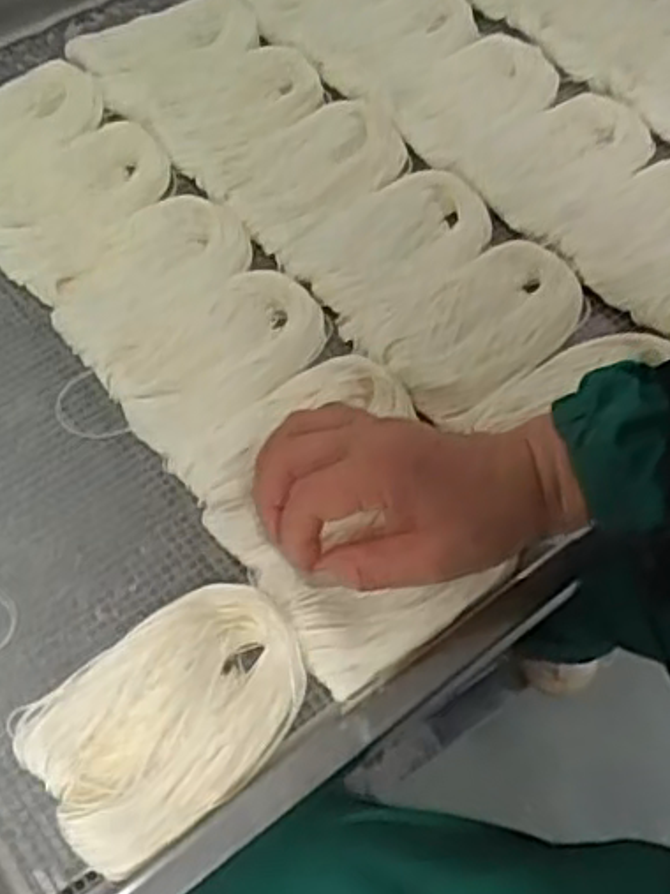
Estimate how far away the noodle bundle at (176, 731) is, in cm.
48.8
